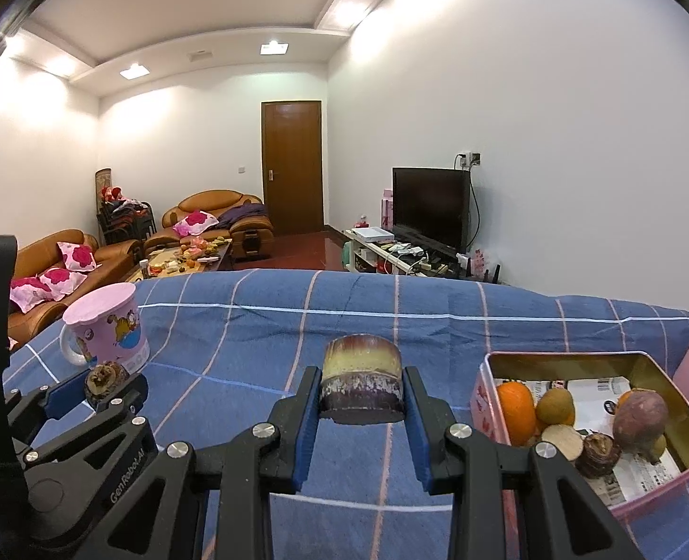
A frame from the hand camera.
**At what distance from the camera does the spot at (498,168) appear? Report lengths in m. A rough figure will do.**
1.3

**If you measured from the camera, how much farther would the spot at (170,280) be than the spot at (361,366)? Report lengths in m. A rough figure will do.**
0.3

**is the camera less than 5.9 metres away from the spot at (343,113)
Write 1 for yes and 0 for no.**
1

